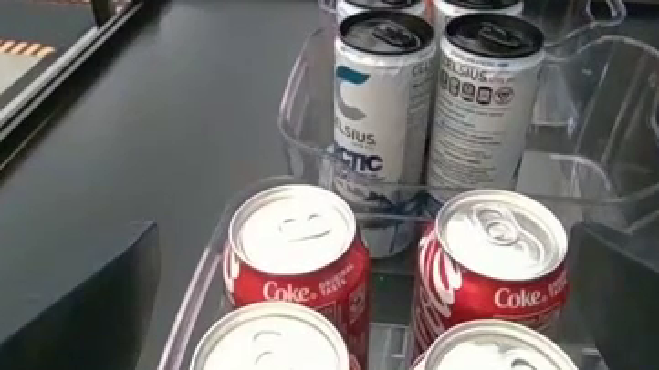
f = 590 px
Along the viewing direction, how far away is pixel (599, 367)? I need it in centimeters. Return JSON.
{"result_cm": 34.4}

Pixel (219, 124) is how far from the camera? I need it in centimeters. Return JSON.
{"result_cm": 53.8}

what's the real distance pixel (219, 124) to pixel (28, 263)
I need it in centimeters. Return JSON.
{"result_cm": 20.0}

